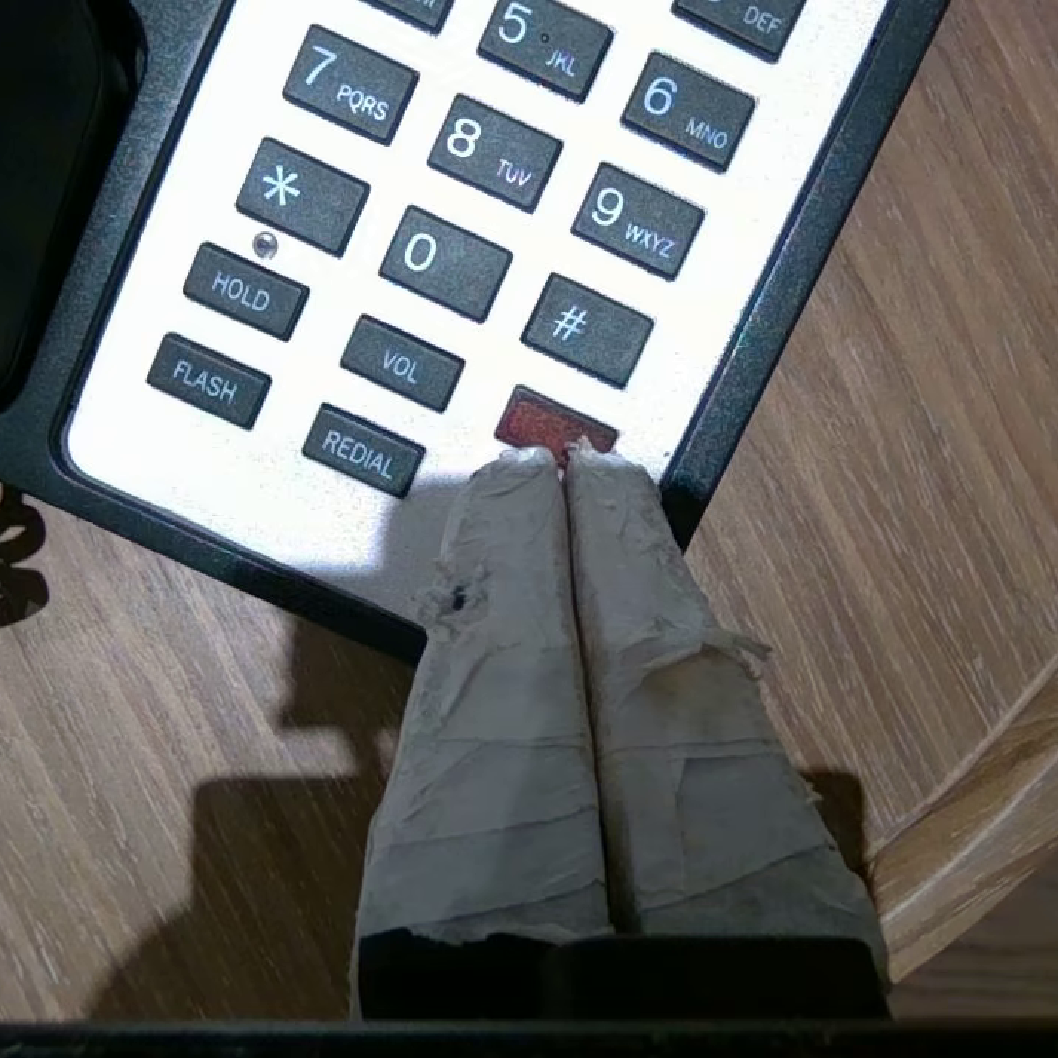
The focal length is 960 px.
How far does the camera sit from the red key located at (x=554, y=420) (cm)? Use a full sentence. The estimated depth of the red key located at (x=554, y=420) from the camera is 12.7 cm.
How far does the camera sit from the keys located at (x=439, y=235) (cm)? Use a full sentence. The estimated depth of the keys located at (x=439, y=235) from the camera is 12.2 cm.
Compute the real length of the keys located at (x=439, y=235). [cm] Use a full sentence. Taking its longest dimension, the keys located at (x=439, y=235) measures about 1.5 cm.
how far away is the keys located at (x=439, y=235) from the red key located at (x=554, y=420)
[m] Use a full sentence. The estimated distance from the keys located at (x=439, y=235) to the red key located at (x=554, y=420) is 0.028 m.
